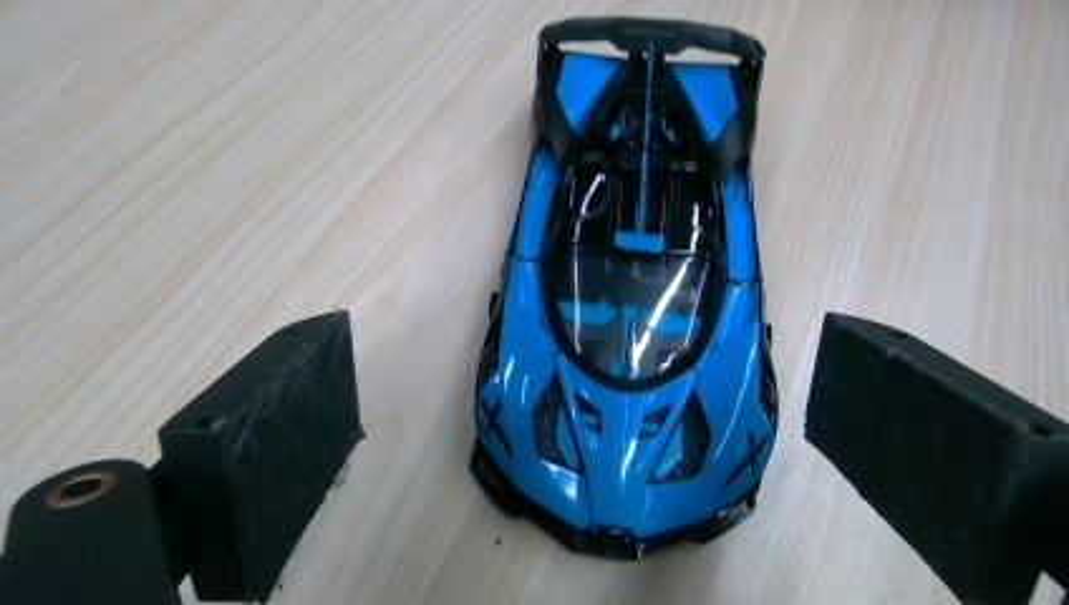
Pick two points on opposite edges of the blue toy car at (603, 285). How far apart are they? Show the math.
Actual size ≈ 6.2 cm
Opposite edges: (504, 278), (763, 298)
Size in the image = √((763 − 504)² + (298 − 278)²) = 260 px
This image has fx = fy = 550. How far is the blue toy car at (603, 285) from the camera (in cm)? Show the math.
Distance from the camera = focal length × actual size / size in the image = 550 × 6.2 / 260 = 13.1 cm
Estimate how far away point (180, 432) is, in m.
0.060
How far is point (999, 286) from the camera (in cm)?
15.9
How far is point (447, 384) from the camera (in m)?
0.148
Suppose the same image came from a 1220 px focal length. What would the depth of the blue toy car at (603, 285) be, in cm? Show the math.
Distance from the camera = focal length × actual size / size in the image = 1220 × 6.2 / 260 = 29.1 cm
